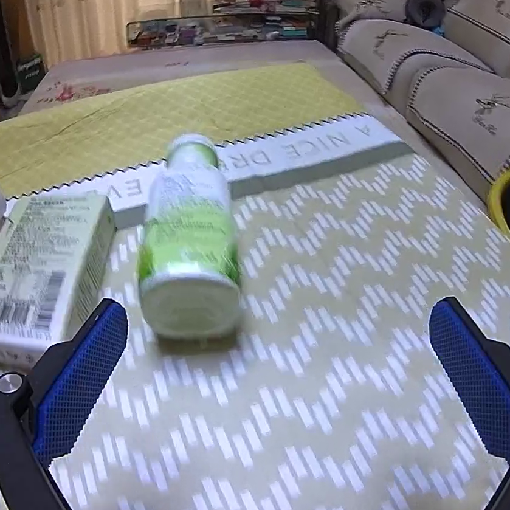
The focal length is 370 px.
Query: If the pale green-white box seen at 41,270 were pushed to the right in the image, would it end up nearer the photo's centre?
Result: Yes.
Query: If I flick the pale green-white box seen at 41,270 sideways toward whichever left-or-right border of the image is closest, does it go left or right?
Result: Left.
